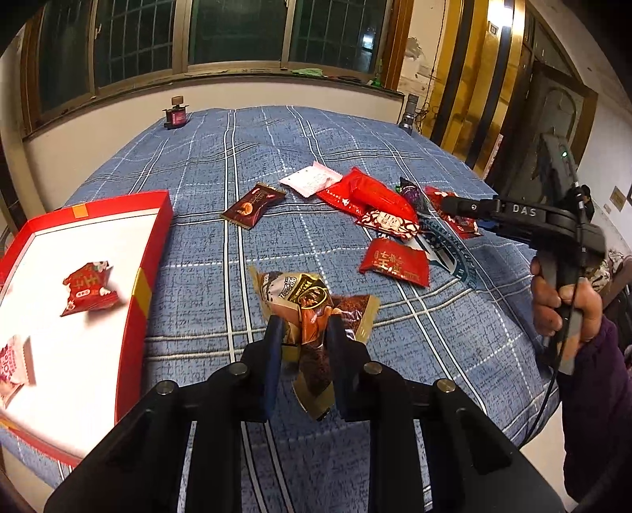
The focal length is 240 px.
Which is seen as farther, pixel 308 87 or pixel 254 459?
pixel 308 87

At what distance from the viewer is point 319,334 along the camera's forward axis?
0.391 ft

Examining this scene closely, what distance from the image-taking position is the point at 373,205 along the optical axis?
281 mm

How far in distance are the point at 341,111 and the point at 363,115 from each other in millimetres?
154

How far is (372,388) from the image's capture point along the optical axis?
7.0cm

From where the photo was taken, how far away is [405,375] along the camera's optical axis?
155 millimetres

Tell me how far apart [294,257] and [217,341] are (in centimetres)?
10.6

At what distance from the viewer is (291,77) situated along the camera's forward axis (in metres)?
1.088

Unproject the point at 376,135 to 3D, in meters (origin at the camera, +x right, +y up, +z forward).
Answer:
(0.155, 0.265, 0.458)

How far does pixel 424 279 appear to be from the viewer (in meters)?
0.214

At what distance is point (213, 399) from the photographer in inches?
2.39

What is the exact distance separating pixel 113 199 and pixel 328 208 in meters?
0.264

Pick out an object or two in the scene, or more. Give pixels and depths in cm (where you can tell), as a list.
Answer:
- blue plaid cloth (395, 158): 40.4 cm
- red box (152, 253): 17.6 cm
- red packet (89, 288)
- brown-and-gold snack packet (312, 312): 12.4 cm

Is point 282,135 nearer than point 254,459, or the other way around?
point 254,459

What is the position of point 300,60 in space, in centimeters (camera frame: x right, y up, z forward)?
(-2.0, 121.2, 111.8)

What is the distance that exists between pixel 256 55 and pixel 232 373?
1.592 meters

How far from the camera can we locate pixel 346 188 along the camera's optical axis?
0.307 m

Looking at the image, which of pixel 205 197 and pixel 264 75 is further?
pixel 264 75
